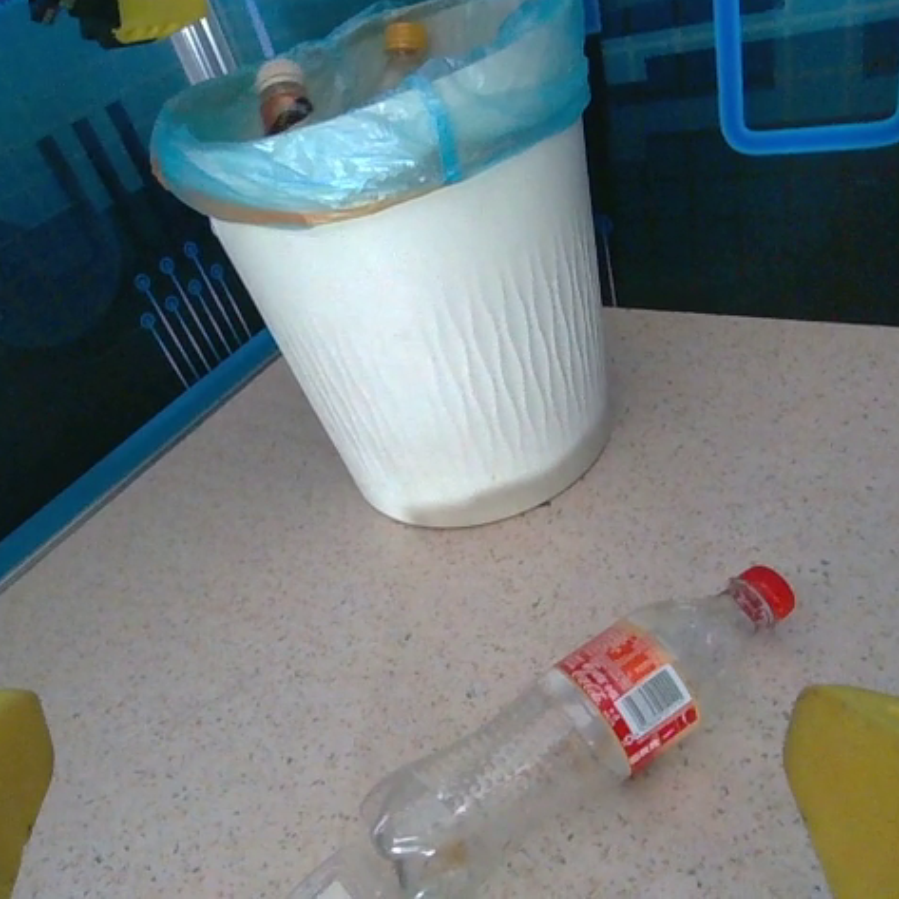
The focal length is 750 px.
Q: What lateral offset separates the label near 622,669 from the gripper's fingertips? (Unit: centimeters)
A: right by 10.1 centimeters
Q: Figure out the distance from the fingertips to the red cap. (Unit: centimeters)
A: around 35.0 centimeters
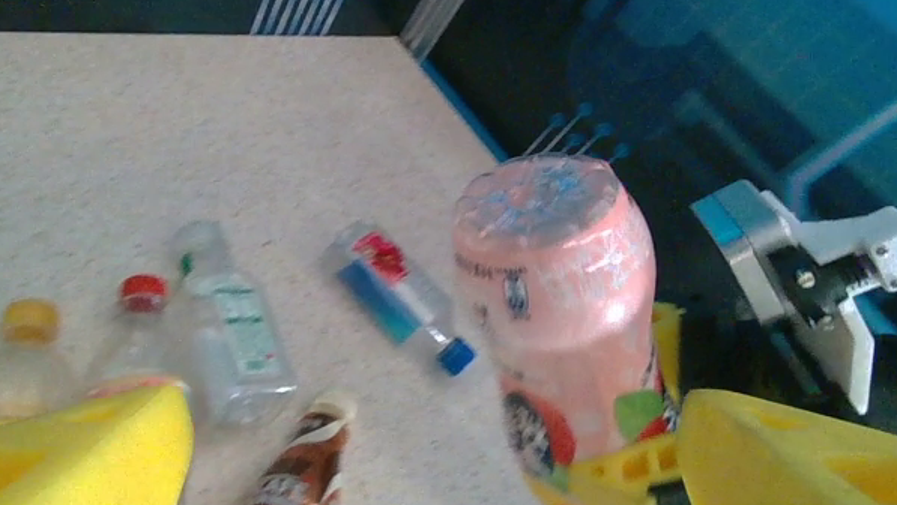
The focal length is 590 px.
Q: What lateral offset separates the red cap near 144,292 from the gripper's fingertips? (Unit: centimeters)
A: left by 19.6 centimeters
Q: Figure out the distance from the fingertips to the bottle cap near 30,319. (Unit: centimeters)
A: around 35.1 centimeters
